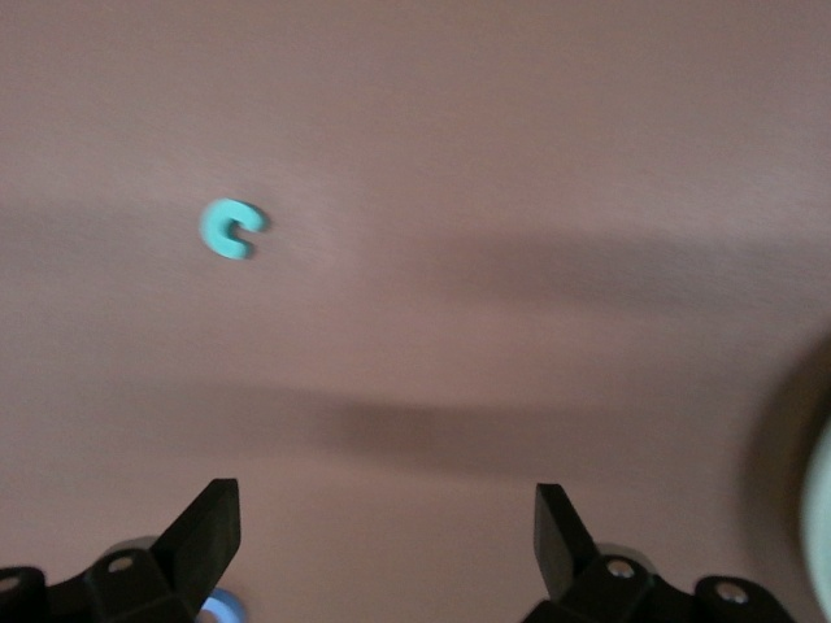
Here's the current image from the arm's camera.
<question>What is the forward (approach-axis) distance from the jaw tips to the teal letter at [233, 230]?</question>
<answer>approx. 2.7 in</answer>
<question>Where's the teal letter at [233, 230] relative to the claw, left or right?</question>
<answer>left</answer>
